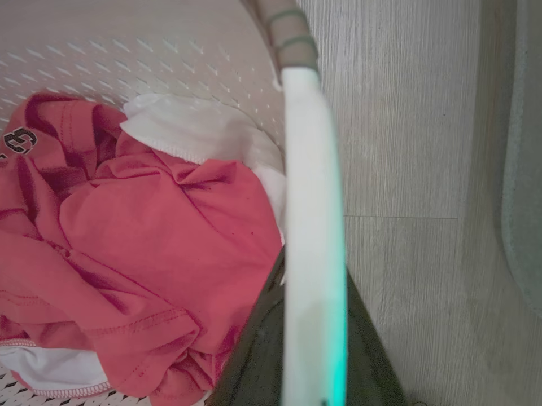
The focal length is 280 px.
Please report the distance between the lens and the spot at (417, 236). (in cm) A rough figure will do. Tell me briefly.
It's about 31cm away.
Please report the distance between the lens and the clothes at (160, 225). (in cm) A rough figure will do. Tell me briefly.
It's about 17cm away.
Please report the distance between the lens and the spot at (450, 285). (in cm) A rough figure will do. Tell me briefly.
It's about 31cm away.
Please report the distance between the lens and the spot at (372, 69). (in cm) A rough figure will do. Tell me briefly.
It's about 31cm away.
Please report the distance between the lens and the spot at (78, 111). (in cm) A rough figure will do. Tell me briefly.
It's about 19cm away.
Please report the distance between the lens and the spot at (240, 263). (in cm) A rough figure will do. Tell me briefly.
It's about 16cm away.
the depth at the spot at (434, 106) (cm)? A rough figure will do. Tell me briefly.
The camera is 30cm from the spot at (434, 106).
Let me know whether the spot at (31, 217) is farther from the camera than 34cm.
nope
